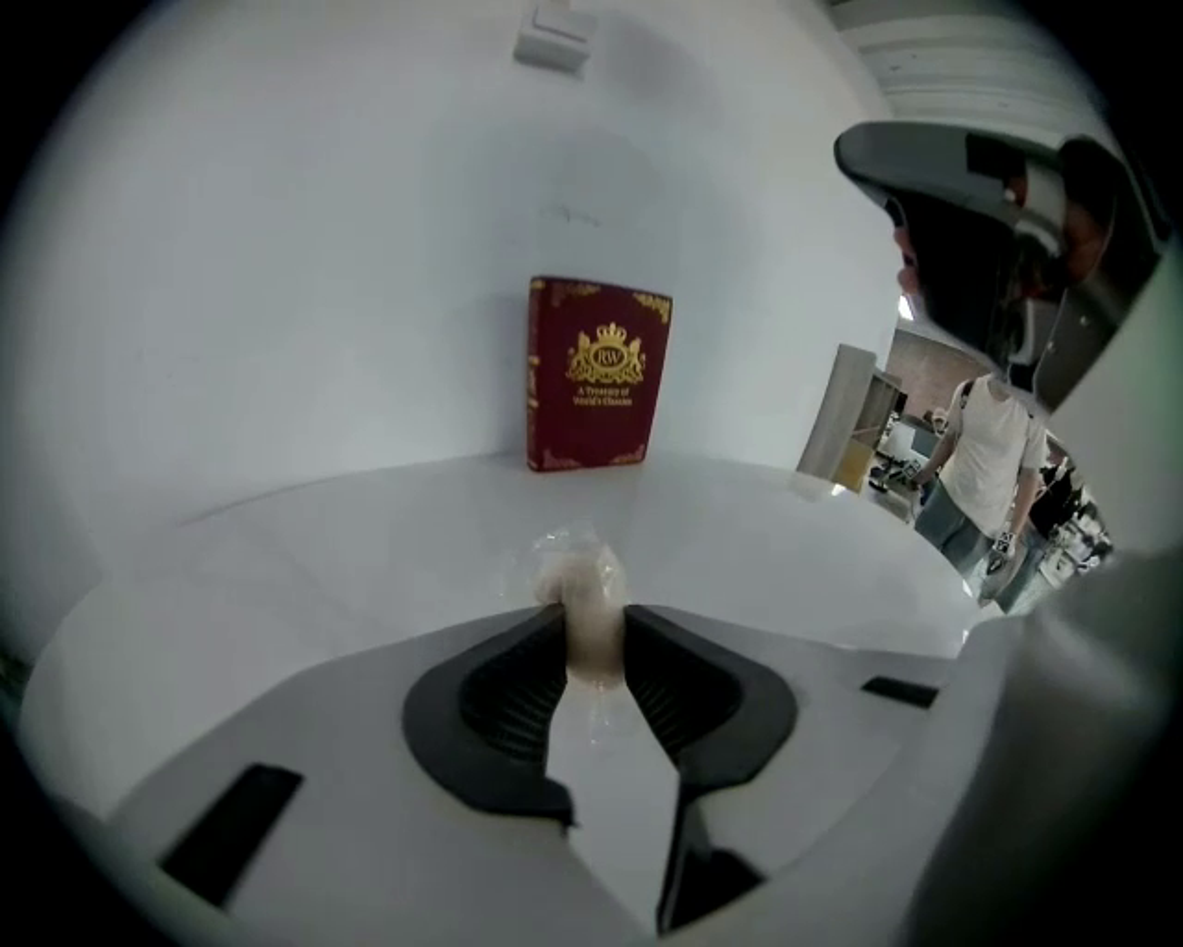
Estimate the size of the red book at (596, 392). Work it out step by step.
Actual span ≈ 21.3 cm
Endpoints: (594, 465), (601, 284)
Span in the image = √((601 - 594)² + (465 - 284)²) = 181 px
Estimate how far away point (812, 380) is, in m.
0.687
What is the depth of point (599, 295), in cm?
26.2
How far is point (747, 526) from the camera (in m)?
0.296
